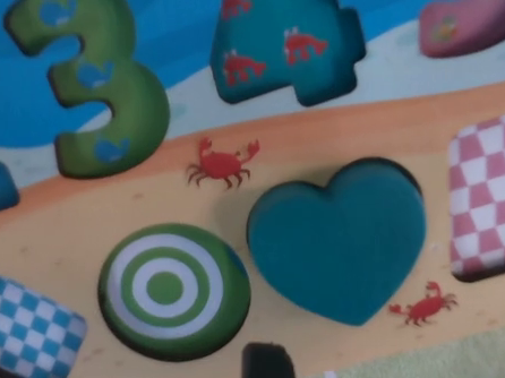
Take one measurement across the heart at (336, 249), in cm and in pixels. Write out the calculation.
Real size ~ 3.6 cm
Endpoints: (261, 273), (425, 222)
Size in pixels = sqrt((425 - 261)**2 + (273 - 222)**2) = 172 px
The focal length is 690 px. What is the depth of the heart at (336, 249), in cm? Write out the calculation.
Distance = focal length * real size / size in pixels = 690 * 3.6 / 172 = 14.4 cm
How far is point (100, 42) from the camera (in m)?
0.138
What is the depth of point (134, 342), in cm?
16.4
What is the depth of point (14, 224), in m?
0.154
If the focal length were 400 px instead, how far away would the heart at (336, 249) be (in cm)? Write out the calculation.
Distance = focal length * real size / size in pixels = 400 * 3.6 / 172 = 8.4 cm
